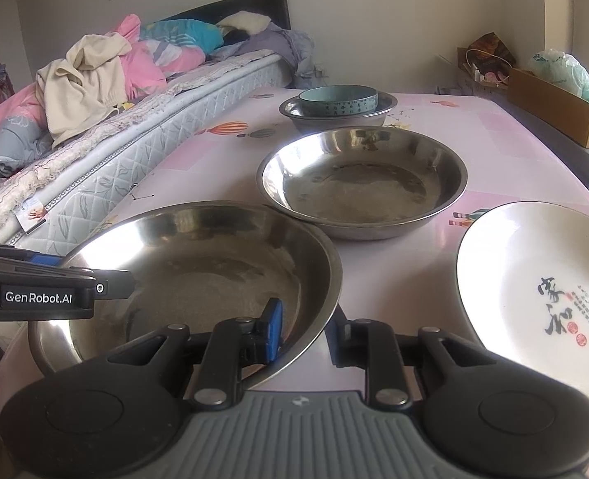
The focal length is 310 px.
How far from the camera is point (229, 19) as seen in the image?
152.5cm

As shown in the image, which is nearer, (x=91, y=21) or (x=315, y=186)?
(x=315, y=186)

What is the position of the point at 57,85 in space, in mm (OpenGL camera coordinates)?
(-762, 486, -672)

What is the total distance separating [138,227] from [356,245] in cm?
16.9

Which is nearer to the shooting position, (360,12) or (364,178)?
(364,178)

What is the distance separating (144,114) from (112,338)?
71.0 centimetres

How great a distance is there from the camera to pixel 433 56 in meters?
1.492

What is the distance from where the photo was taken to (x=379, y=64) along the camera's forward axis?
64.40 inches

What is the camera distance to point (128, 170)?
2.206 ft

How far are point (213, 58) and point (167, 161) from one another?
51.11 inches

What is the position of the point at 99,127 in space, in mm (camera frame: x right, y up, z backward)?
(-444, 251, -561)

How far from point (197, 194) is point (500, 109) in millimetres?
597

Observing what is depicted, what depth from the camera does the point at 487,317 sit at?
0.153 metres

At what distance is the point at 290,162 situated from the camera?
32.0cm

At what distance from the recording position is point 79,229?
0.547 metres

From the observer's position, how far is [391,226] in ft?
0.698

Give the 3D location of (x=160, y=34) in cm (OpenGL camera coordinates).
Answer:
(-75.9, 114.3, -133.1)

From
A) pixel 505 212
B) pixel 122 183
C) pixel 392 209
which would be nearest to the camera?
pixel 505 212

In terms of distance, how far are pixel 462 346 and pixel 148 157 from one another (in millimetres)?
830

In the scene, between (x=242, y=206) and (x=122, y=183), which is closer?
(x=242, y=206)

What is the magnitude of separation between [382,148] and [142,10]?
2478 mm

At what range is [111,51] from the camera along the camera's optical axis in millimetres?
755

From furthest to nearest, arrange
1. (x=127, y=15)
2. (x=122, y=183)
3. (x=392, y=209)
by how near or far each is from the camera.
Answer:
(x=127, y=15) > (x=122, y=183) > (x=392, y=209)
